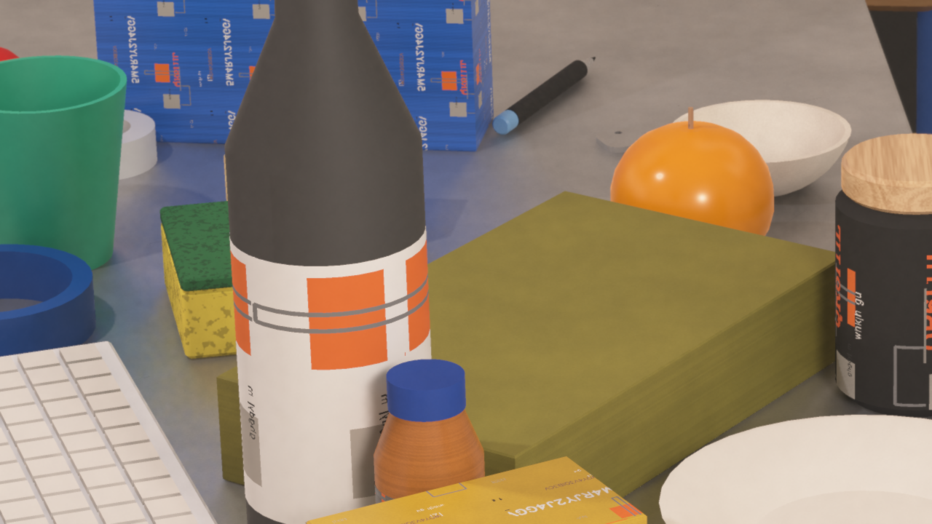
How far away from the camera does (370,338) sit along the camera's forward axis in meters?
1.554

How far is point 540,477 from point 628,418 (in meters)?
0.151

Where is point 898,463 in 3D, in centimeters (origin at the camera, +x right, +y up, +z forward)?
(18.0, -8.4, 168.8)

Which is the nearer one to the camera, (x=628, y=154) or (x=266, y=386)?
(x=266, y=386)

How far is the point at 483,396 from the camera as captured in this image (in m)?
1.673

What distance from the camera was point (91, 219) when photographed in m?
1.935

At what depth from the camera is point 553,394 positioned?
1.673 metres

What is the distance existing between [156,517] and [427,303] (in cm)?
15.8

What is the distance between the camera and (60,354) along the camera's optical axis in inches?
71.51

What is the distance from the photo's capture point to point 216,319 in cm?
183.7

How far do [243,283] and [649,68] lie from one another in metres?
0.668

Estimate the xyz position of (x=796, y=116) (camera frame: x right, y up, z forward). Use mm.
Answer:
(166, 74, 2050)

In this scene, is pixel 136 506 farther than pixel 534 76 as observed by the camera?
No

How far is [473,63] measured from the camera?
6.773 feet

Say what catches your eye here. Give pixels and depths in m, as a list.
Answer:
- bottle [426, 431]: 1.537 m
- pen [541, 96]: 2.132 m

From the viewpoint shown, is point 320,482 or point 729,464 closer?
point 320,482

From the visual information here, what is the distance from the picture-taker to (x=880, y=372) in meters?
1.747

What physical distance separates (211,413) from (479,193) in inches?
11.22
